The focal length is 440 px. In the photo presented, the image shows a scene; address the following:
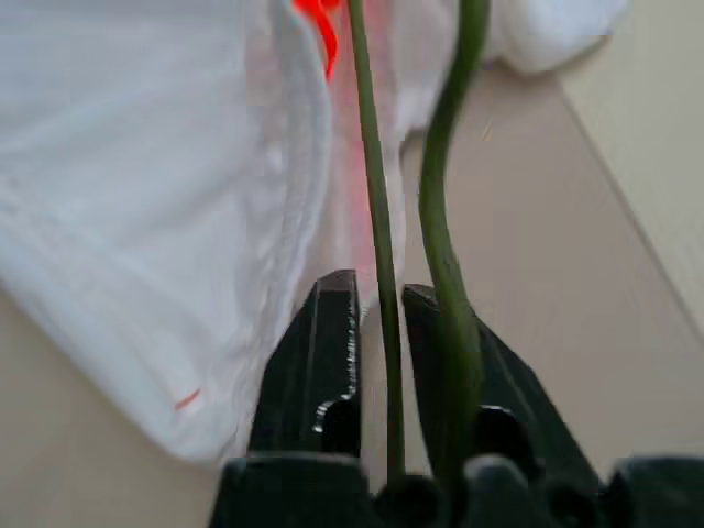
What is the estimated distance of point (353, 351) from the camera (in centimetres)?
6.9

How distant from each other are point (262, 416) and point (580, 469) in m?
0.045

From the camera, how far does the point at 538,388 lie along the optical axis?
67 mm

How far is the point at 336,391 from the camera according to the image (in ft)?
0.205

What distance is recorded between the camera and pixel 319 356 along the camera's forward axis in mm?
68

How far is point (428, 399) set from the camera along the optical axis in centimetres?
7.6

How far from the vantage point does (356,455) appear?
0.218ft

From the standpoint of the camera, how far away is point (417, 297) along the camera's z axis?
8.5 cm

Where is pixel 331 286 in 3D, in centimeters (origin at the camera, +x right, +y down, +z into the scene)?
(-0.3, 0.5, 8.6)

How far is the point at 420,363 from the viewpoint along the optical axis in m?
0.080

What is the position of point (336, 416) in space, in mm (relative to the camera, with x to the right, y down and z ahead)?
(-2, 22, 62)

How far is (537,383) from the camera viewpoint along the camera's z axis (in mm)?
68

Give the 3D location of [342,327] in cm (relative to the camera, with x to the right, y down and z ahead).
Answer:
(-0.1, 1.1, 7.3)
